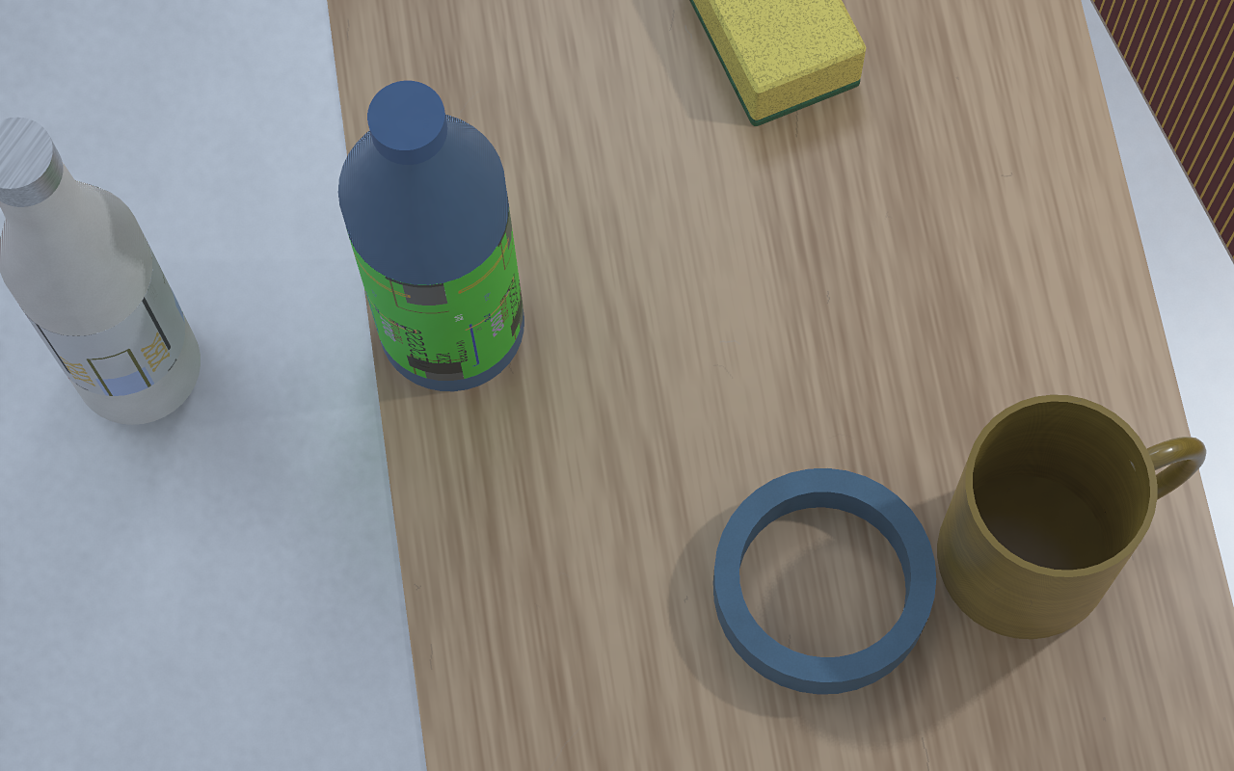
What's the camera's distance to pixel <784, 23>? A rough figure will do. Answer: It's roughly 1136 millimetres from the lens.
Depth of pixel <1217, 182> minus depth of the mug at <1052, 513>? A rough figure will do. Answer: Pixel <1217, 182> is 800 millimetres farther back.
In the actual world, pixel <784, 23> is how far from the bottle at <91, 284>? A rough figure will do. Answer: approx 359 millimetres
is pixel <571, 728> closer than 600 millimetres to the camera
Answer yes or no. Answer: no
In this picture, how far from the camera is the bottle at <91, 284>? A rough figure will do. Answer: Depth: 976 millimetres.
